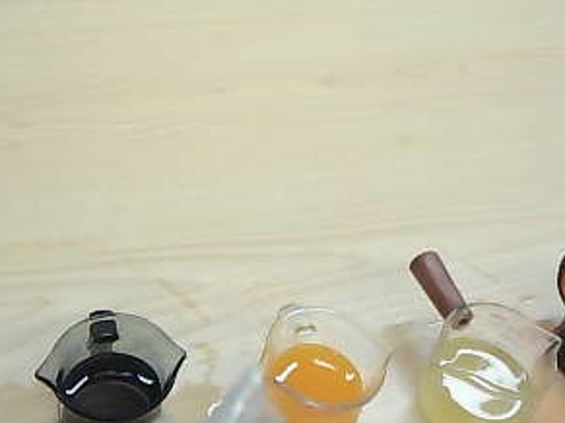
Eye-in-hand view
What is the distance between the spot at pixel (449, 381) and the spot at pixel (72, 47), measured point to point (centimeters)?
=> About 39.3 cm
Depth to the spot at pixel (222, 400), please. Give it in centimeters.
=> About 47.8 cm
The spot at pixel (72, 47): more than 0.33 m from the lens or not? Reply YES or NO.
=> YES
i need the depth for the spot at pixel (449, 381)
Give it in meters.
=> About 0.478 m
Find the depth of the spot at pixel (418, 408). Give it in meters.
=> About 0.500 m
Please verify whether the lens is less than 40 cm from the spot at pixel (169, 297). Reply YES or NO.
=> NO
